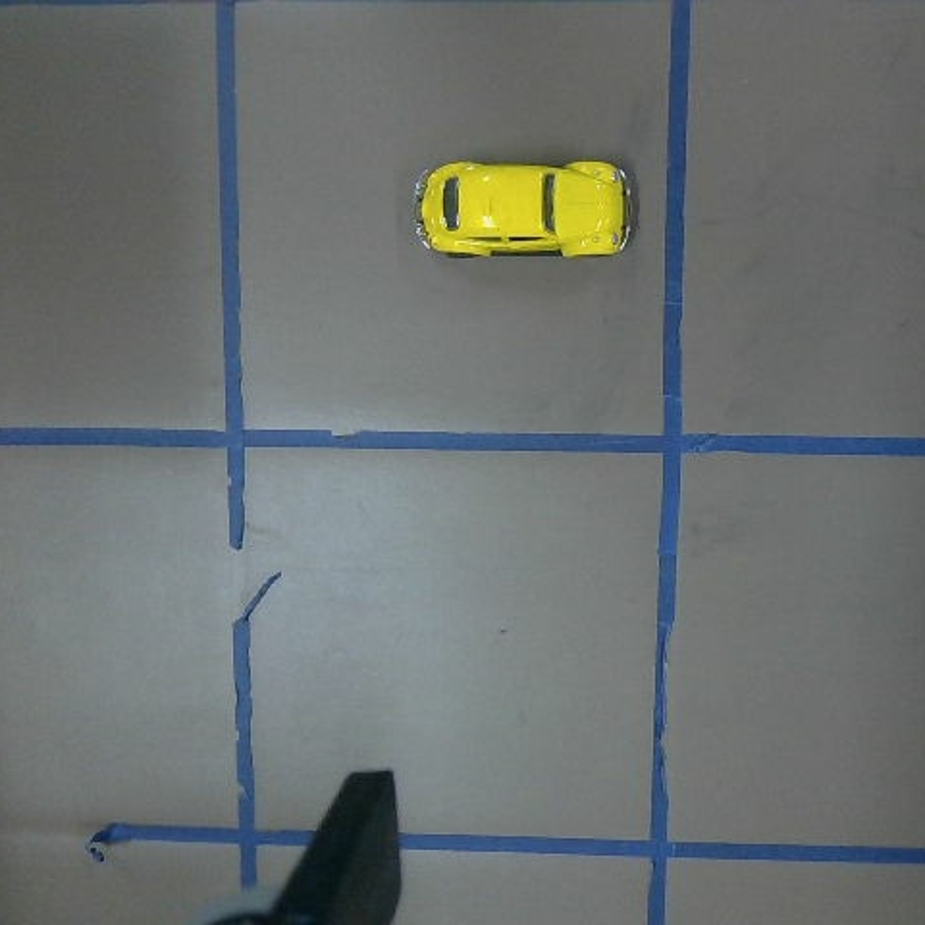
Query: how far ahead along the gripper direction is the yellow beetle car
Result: 310 millimetres
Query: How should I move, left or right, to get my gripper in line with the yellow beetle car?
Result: Left
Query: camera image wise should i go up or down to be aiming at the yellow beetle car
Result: Up
